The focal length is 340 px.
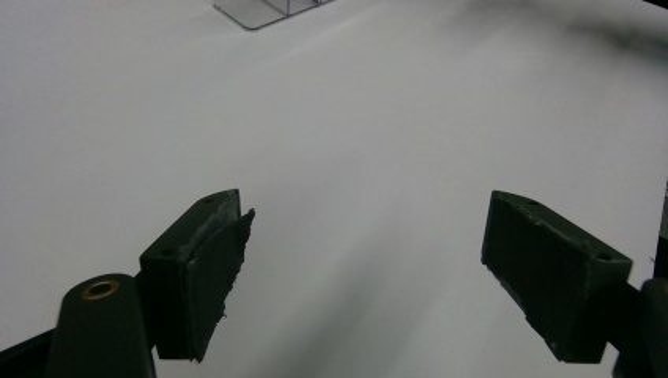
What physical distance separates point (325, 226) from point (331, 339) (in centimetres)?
6.0

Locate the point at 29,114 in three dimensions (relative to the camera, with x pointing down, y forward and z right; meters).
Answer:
(-0.047, 0.212, -0.191)

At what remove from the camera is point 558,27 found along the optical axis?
14.51 inches

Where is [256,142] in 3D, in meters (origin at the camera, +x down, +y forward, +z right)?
(-0.030, 0.222, -0.051)

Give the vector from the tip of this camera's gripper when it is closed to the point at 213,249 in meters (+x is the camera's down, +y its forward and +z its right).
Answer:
(0.006, -0.037, -0.037)

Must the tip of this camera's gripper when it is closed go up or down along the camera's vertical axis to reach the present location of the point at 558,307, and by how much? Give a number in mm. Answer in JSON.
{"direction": "down", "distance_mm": 18}

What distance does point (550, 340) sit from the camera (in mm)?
74

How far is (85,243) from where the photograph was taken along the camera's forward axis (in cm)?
17.0

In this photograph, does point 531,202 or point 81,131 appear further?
point 81,131

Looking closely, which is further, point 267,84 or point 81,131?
point 267,84

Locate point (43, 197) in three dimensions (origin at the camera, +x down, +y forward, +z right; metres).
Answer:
(0.005, 0.181, -0.155)

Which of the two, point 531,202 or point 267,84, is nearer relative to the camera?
point 531,202

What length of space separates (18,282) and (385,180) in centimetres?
19.4

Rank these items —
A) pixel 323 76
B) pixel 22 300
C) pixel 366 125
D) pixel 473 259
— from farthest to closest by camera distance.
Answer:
pixel 323 76
pixel 366 125
pixel 473 259
pixel 22 300

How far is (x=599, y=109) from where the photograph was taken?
0.291 metres

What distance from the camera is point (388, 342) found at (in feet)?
0.528

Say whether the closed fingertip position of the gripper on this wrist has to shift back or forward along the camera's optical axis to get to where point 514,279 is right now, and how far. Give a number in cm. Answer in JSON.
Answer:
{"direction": "back", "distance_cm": 2.8}

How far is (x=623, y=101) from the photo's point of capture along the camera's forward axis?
0.991 feet

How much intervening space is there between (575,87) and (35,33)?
44.7 cm

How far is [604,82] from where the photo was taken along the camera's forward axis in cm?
31.6

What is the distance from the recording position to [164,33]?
0.908ft

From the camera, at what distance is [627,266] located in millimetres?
65

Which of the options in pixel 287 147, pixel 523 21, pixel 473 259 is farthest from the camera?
pixel 523 21

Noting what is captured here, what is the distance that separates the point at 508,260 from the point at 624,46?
1.371 ft

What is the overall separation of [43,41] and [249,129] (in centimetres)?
17.6

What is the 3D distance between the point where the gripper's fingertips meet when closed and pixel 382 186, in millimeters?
103

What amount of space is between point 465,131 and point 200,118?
188 millimetres
